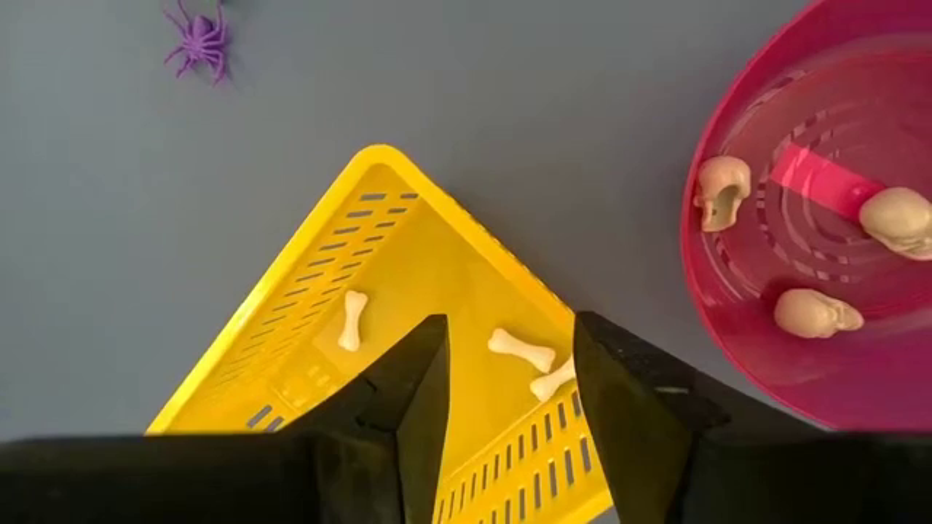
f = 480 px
> Say whether the yellow tray at (386, 242) appears up or down from the pink bowl at (823, 114) in the image.
down
> The white bone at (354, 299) doesn't move. Which way, right or left, does the pink bowl at (823, 114) need to travel in the image to reach it?
left
> Pick the pink bowl at (823, 114) as your reference: is the yellow tray at (386, 242) to the left or to the right in the frame?
left
> Would a 10 cm advance along the gripper axis move the fingertips beyond the level of the white bone? Reply YES or NO.
YES
> Which way in the image, up or down, should the robot move the pink bowl at (823, 114) to put it at the white bone?
down
